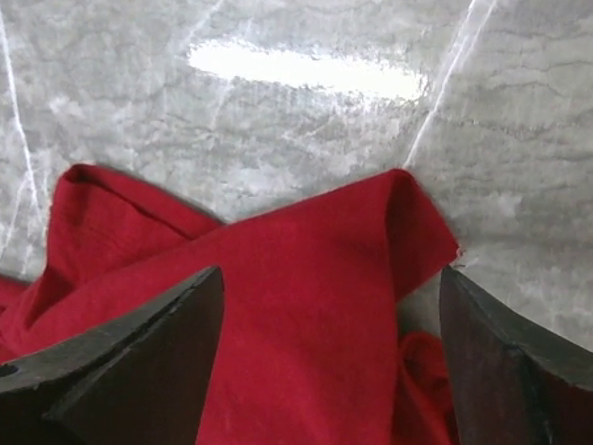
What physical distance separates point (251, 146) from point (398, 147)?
0.06 m

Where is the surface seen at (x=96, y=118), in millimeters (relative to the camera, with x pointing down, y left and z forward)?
(-45, 86, 232)

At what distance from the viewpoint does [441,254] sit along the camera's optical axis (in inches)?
6.83

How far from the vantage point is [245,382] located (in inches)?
7.54

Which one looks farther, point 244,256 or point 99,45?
point 99,45

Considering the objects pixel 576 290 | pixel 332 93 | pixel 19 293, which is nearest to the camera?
pixel 576 290

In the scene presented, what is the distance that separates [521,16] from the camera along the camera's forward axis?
148 millimetres

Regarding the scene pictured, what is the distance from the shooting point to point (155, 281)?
20.6cm

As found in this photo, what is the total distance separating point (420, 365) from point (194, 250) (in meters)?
0.09

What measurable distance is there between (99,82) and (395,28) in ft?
0.43

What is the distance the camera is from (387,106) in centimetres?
17.3

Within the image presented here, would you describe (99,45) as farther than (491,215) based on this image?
Yes

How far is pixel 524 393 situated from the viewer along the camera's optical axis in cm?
7.3

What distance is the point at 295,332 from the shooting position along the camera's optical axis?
17.9 cm

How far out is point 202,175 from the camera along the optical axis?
215mm

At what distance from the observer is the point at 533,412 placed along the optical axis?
70mm

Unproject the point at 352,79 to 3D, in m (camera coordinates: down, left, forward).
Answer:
(-0.049, -0.019, 0.176)

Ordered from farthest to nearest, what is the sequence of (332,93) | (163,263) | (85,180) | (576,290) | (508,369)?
(85,180) → (163,263) → (332,93) → (576,290) → (508,369)

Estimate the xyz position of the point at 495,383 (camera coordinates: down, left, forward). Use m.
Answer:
(0.029, -0.035, 0.089)

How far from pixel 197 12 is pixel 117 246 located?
0.10 m

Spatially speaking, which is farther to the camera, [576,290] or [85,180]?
[85,180]

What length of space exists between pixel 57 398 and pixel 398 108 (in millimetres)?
136

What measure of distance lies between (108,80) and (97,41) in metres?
0.02
